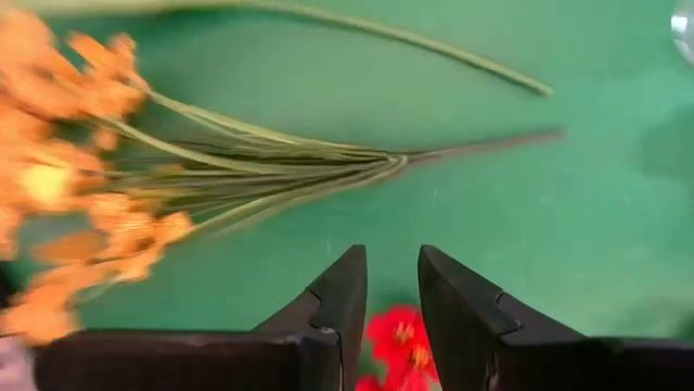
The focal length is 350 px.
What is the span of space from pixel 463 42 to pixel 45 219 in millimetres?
246

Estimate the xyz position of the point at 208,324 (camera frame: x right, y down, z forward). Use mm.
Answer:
(-83, 73, 205)

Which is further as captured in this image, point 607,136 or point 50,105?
point 607,136

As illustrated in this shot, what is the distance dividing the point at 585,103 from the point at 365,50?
0.449ft

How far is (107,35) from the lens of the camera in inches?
6.97

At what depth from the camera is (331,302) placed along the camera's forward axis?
2.72 inches

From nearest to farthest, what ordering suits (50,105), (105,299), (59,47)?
(50,105) → (59,47) → (105,299)

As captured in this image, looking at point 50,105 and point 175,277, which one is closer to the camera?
point 50,105

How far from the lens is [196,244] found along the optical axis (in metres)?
0.198

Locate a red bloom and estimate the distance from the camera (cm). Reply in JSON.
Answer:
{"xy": [400, 337], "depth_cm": 19.3}

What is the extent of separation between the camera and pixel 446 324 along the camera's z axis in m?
0.078

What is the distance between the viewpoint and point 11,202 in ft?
0.510

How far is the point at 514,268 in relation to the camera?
0.222m

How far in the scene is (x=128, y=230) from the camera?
0.164 m

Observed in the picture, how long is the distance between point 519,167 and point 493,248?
0.052m

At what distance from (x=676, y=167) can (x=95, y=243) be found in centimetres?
34.1

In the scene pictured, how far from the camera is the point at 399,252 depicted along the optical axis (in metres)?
0.212

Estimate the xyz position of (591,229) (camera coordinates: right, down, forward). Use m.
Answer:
(0.155, 0.020, 0.224)
